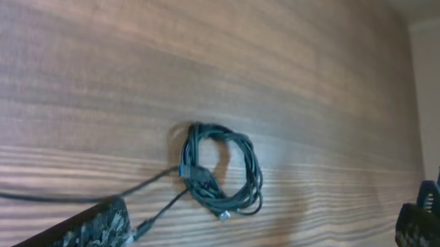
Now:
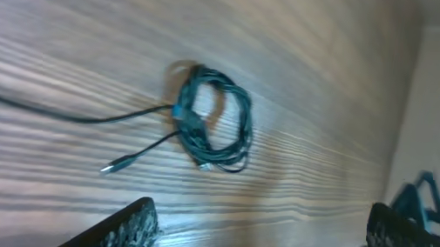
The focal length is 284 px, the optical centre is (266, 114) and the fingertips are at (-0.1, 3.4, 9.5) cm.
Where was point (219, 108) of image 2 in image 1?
[224, 157]
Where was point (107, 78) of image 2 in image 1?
[116, 157]
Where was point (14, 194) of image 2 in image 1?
out of view
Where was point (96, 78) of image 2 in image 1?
[106, 160]
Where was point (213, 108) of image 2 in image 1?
[218, 158]
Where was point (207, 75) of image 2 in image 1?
[204, 130]
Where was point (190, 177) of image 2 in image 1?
[213, 229]
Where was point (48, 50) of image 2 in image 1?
[61, 146]
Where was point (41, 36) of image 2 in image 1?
[53, 136]
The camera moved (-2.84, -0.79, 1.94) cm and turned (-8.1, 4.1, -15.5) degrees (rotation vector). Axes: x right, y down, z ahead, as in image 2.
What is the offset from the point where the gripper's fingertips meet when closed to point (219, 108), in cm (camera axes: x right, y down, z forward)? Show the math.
Same point in image 1: (224, 157)
Lens distortion: small
Corrected for the turn = (224, 157) rotated by (8.1, -4.1, 15.5) degrees = (199, 102)
Parallax in x = 199 - 219 = -20 px
Pixels from centre = 199 - 266 = -67 px
Depth = (focal length * move right - pixels from centre * move ahead) / parallax = (284 * (-2.84) - (-67) * 1.94) / (-20) = (-806.56 - (-129.98)) / (-20) = -676.58 / (-20) = 33.8 cm
Right of the camera = (x - centre x) * depth / focal length = (219 - 266) * 33.8 / 284 = -5.6 cm
Down from the camera = (y - centre y) * depth / focal length = (108 - 114) * 33.8 / 284 = -0.7 cm
Offset = (right, down, depth) - fingertips = (-5.6, -0.7, 33.8) - (-0.1, 3.4, 9.5) = (-5.5, -4.1, 24.3) cm
Between the fingers? no
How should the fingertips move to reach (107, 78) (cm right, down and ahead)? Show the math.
Same point in image 1: (116, 157)
Lens distortion: small
Corrected for the turn = (116, 157) rotated by (8.1, -4.1, 15.5) degrees = (88, 72)
Parallax in x = 88 - 107 = -19 px
Pixels from centre = 88 - 266 = -178 px
Depth = (focal length * move right - pixels from centre * move ahead) / parallax = (284 * (-2.84) - (-178) * 1.94) / (-19) = (-806.56 - (-345.32)) / (-19) = -461.24 / (-19) = 24.3 cm
Right of the camera = (x - centre x) * depth / focal length = (107 - 266) * 24.3 / 284 = -13.6 cm
Down from the camera = (y - centre y) * depth / focal length = (78 - 114) * 24.3 / 284 = -3.1 cm
Offset = (right, down, depth) - fingertips = (-13.6, -3.1, 24.3) - (-0.1, 3.4, 9.5) = (-13.5, -6.5, 14.8) cm
Between the fingers? no
